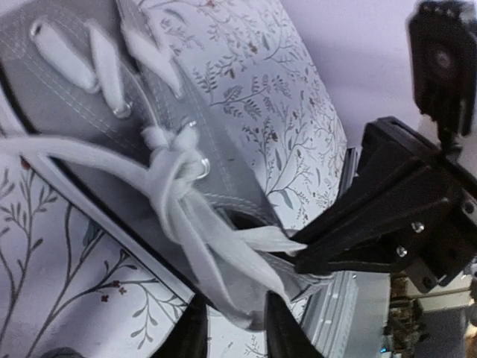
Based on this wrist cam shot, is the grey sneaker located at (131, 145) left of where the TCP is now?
Yes
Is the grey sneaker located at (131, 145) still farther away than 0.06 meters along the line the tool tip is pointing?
No
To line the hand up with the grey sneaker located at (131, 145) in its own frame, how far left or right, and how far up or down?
Left by 0.043 meters / up by 0.057 meters
